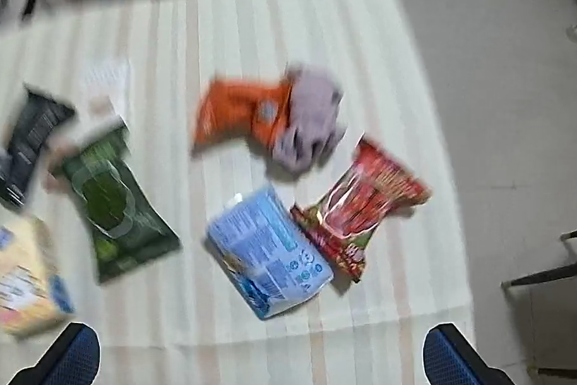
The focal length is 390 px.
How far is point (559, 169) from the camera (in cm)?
117.1
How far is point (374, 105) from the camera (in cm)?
38.9
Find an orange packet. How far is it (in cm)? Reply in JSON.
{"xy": [242, 112], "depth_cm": 35.2}
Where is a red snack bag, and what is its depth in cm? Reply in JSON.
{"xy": [359, 207], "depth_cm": 33.9}
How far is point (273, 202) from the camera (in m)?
0.332
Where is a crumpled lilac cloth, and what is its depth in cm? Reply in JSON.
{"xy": [309, 121], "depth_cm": 34.0}
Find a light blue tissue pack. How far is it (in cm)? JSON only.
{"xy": [271, 251], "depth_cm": 31.8}
